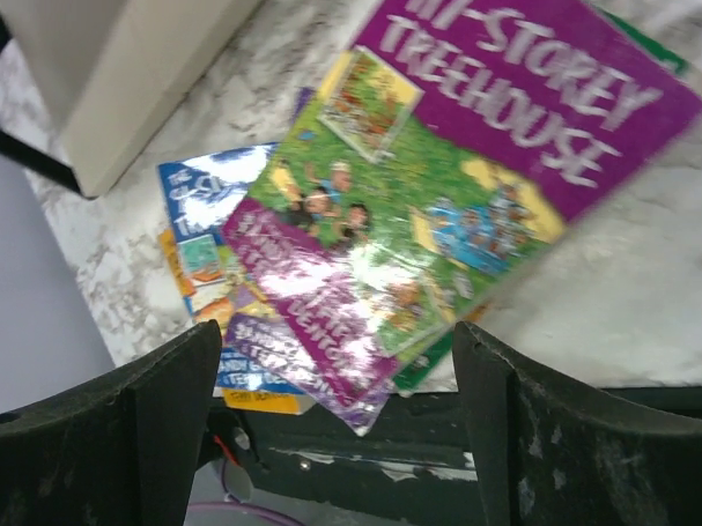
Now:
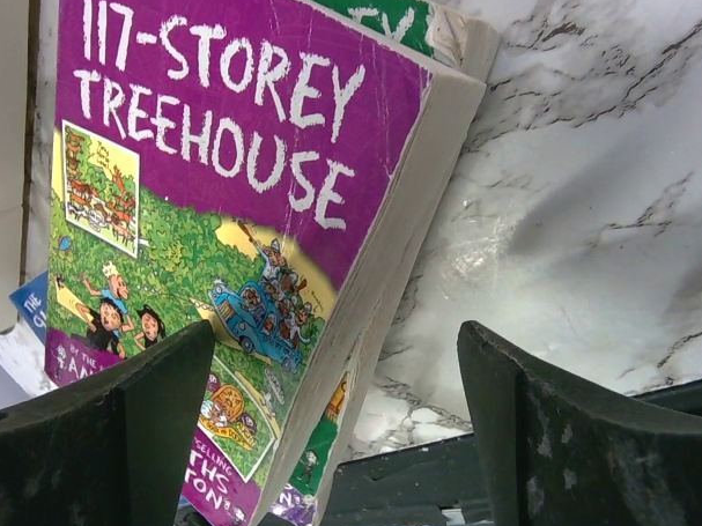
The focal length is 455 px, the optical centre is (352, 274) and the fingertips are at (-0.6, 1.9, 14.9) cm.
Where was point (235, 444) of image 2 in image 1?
[389, 325]
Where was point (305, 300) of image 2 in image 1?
[529, 228]
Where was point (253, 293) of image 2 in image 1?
[475, 214]
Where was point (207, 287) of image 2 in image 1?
[431, 201]
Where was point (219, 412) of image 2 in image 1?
[387, 298]
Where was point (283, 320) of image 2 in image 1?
[496, 239]
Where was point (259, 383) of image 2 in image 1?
[443, 281]
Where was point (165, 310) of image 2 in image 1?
[378, 209]
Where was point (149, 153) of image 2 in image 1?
[431, 92]
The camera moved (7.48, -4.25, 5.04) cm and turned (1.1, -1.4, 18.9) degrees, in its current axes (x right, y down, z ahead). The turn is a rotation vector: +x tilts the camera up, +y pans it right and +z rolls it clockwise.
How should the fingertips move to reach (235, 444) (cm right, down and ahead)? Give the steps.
In image 1: (389, 325)
Lens distortion: small
Corrected for the turn = (389, 325) rotated by (-1.1, 1.4, -18.9) degrees = (416, 317)
Disparity in x = 416 - 235 = 181 px
Pixels from centre = 416 - 352 = 64 px
Depth = (focal length * move right - pixels from centre * move ahead) / disparity = (455 * 7.48 - 64 * 5.04) / 181 = (3403.4 - 322.56) / 181 = 3080.84 / 181 = 17.0 cm
Right of the camera = (x - centre x) * depth / focal length = (235 - 352) * 17.0 / 455 = -4.4 cm
Down from the camera = (y - centre y) * depth / focal length = (444 - 274) * 17.0 / 455 = 6.4 cm
From the fingertips = (right, down, depth) - fingertips = (-4.4, 6.4, 17.0) - (-0.6, 1.9, 14.9) = (-3.8, 4.5, 2.1) cm
If I closed now, would that point be between the fingertips? no
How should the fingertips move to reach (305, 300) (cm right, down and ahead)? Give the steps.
In image 1: (529, 228)
Lens distortion: small
Corrected for the turn = (529, 228) rotated by (-1.1, 1.4, -18.9) degrees = (518, 179)
Disparity in x = 518 - 305 = 213 px
Pixels from centre = 518 - 352 = 166 px
Depth = (focal length * move right - pixels from centre * move ahead) / disparity = (455 * 7.48 - 166 * 5.04) / 213 = (3403.4 - 836.64) / 213 = 2566.76 / 213 = 12.1 cm
Right of the camera = (x - centre x) * depth / focal length = (305 - 352) * 12.1 / 455 = -1.2 cm
Down from the camera = (y - centre y) * depth / focal length = (300 - 274) * 12.1 / 455 = 0.7 cm
From the fingertips = (right, down, depth) - fingertips = (-1.2, 0.7, 12.1) - (-0.6, 1.9, 14.9) = (-0.6, -1.2, -2.8) cm
If I closed now, would that point be between the fingertips? no
